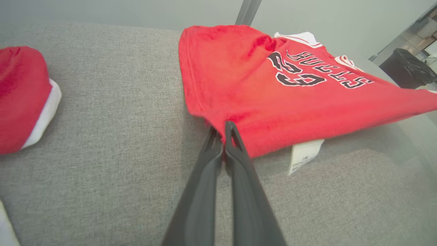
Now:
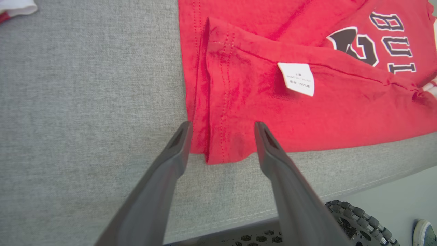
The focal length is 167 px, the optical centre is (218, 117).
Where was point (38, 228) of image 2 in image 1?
out of view
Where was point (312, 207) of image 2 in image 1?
on the gripper
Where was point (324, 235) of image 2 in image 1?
on the gripper
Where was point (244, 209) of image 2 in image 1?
out of view
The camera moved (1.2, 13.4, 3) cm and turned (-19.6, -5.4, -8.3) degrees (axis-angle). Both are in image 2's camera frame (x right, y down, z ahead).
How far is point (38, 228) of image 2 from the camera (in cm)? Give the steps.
Match in image 1: out of view, so can't triangulate
Depth by eye ≈ 10.4 cm
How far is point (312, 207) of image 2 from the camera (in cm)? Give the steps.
Match in image 1: it moves with the camera, so can't triangulate
Depth by eye ≈ 5.8 cm
